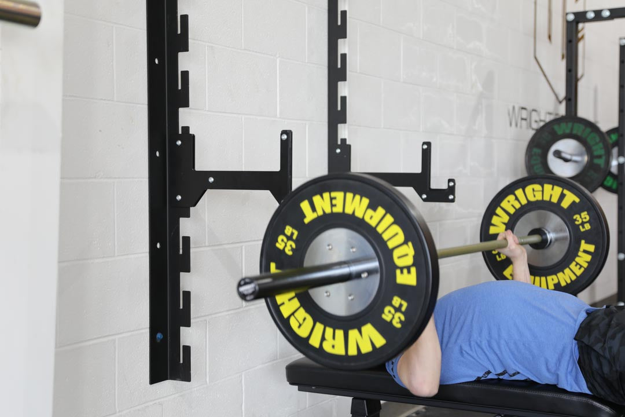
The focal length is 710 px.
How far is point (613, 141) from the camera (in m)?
3.814
